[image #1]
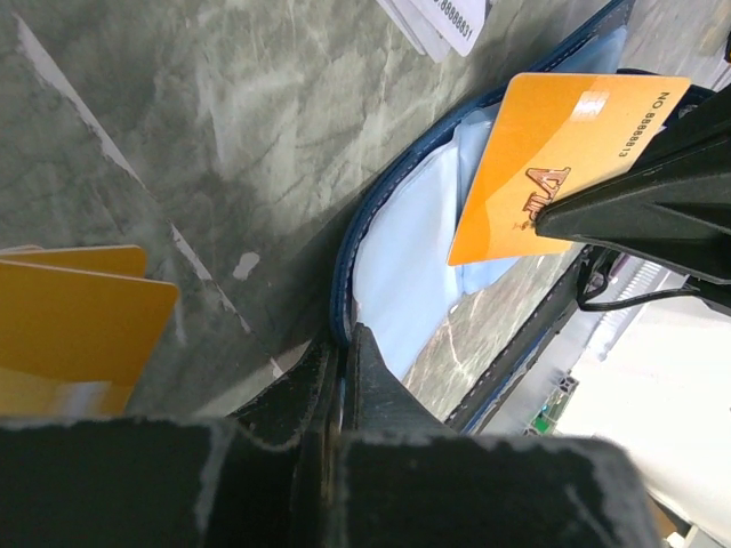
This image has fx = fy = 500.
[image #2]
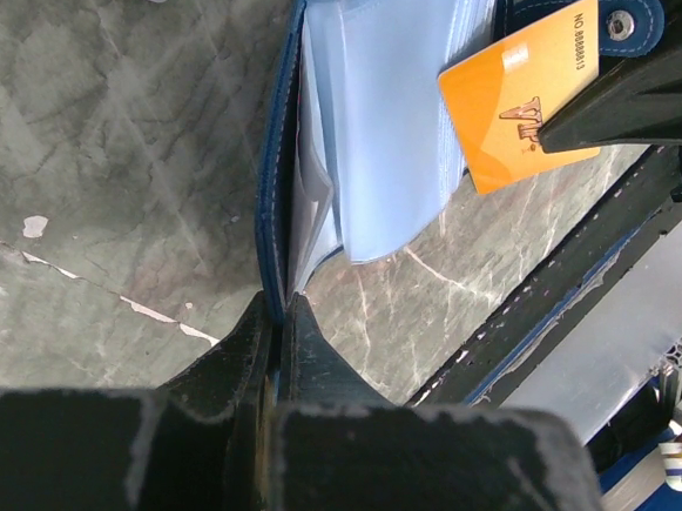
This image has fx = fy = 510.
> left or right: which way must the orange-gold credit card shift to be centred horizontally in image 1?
left
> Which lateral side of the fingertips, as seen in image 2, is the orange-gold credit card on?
right
